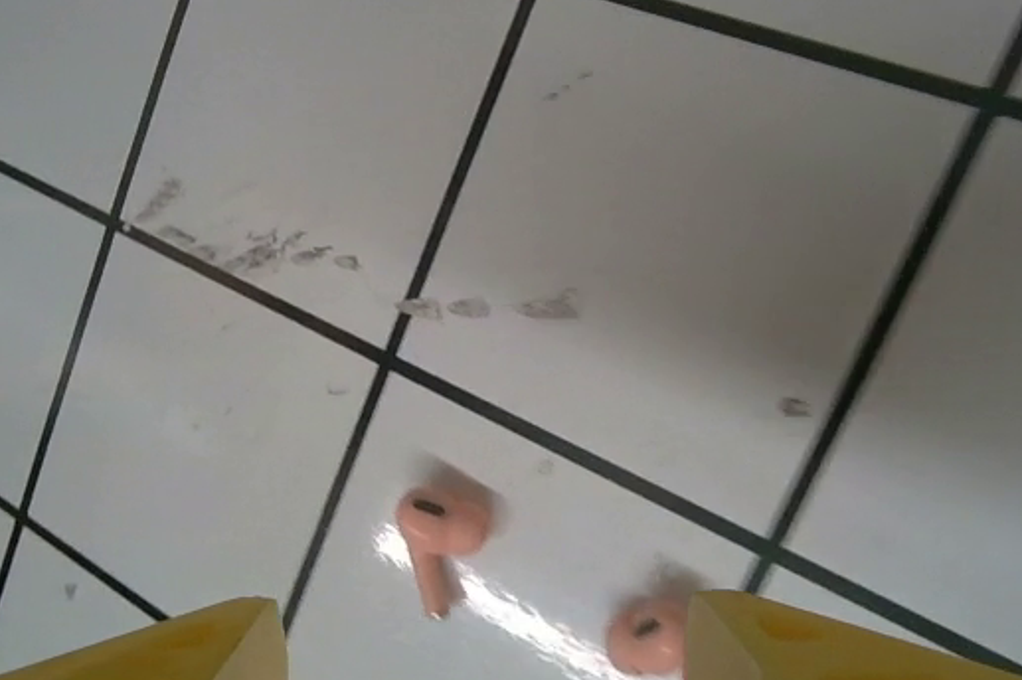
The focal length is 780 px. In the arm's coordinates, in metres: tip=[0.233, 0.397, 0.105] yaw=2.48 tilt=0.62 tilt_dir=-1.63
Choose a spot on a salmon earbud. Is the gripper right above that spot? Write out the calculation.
Salmon earbud: pixel (441, 524)
Going straight down, the gripper lands at: (630, 507)
Error right in the picture ≈ -0.043 m
Error up in the picture ≈ -0.004 m
Picture right, in the arm's axes = (cos(yaw), sin(yaw)) = (cos(2.48), sin(2.48)) = (-0.789, 0.614)
Picture up, in the arm's axes = (-sin(yaw), cos(yaw)) = (-0.614, -0.789)
Move = error right * picture right + error up * picture up = -0.043 * (-0.789, 0.614) + (-0.004) * (-0.614, -0.789) = (0.036, -0.023) m
New position = tip + move = (0.233, 0.397) + (0.036, -0.023) = (0.269, 0.374) m
Distance to move = sqrt(0.036^2 + (-0.023)^2) = 0.043 m
Lined up (within 0.02 m)? 0.043 >= 0.02, so no
